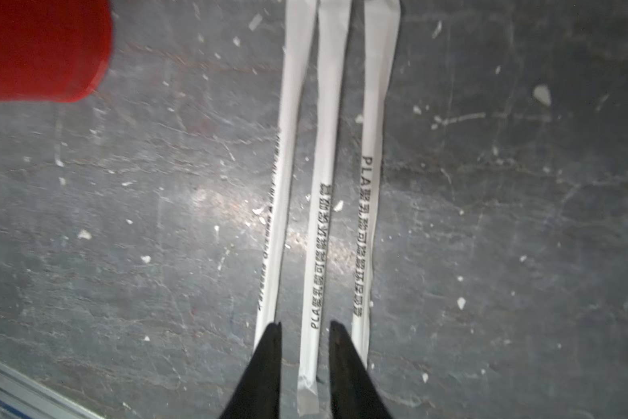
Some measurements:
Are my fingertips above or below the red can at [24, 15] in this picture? Below.
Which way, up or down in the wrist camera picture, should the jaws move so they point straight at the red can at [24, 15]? up
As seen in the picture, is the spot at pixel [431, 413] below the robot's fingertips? Yes.
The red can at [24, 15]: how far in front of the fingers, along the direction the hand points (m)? 0.07
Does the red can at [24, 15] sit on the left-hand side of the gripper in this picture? Yes.
